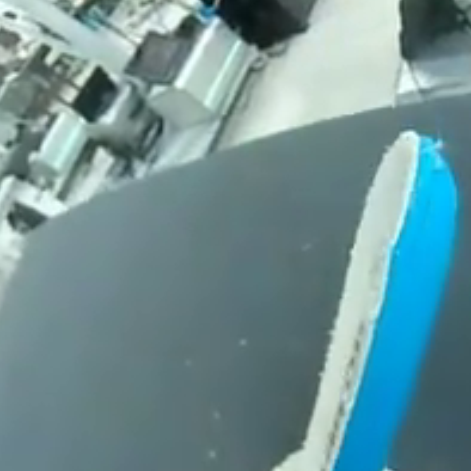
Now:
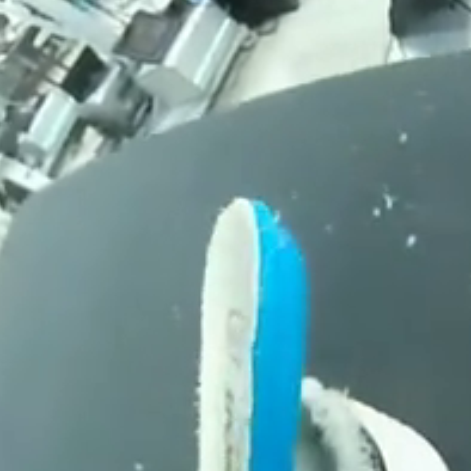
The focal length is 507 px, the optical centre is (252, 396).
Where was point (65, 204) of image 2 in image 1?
[78, 234]
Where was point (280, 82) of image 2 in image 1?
[291, 106]
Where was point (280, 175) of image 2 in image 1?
[294, 217]
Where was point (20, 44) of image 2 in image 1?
[31, 62]
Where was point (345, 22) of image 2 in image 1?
[355, 44]
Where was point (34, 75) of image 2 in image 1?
[46, 93]
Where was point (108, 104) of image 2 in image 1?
[119, 124]
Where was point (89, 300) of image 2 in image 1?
[103, 336]
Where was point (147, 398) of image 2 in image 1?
[162, 440]
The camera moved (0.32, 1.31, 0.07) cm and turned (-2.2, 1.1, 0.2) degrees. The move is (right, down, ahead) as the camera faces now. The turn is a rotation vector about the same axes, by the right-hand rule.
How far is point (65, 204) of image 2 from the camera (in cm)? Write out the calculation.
Same point in image 1: (78, 234)
Lens distortion: too large to triangulate
Estimated depth ≈ 46.7 cm
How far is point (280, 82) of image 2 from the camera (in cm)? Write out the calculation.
Same point in image 1: (291, 106)
Lens distortion: too large to triangulate
Estimated depth ≈ 151.3 cm
